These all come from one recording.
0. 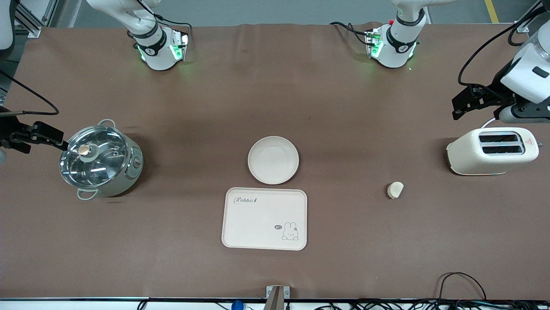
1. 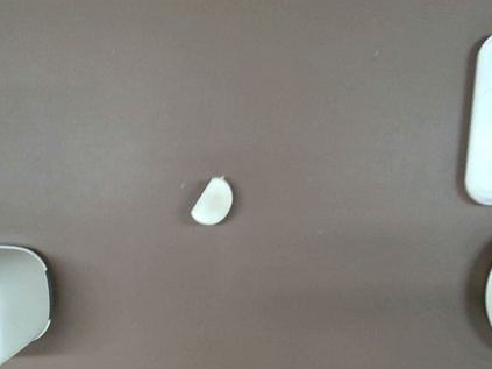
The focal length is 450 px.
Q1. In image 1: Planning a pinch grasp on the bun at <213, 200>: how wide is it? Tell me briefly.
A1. About 1.7 inches.

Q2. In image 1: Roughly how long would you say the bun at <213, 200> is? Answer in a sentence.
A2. It comes to about 2.6 inches.

